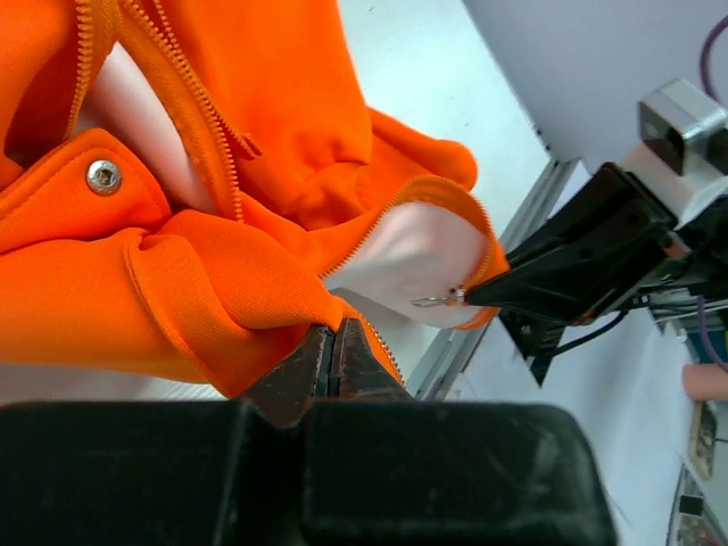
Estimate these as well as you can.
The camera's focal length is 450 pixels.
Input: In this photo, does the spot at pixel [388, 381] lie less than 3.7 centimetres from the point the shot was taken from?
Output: No
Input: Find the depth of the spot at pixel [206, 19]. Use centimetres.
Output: 28.2 centimetres
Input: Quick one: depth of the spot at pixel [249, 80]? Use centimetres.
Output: 30.3 centimetres
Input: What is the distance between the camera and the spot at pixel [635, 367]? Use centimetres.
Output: 71.3 centimetres
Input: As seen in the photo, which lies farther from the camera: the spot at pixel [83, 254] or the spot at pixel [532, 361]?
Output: The spot at pixel [532, 361]
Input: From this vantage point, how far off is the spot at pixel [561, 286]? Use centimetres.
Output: 30.7 centimetres
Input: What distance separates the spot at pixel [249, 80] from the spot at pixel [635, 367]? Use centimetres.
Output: 72.1 centimetres
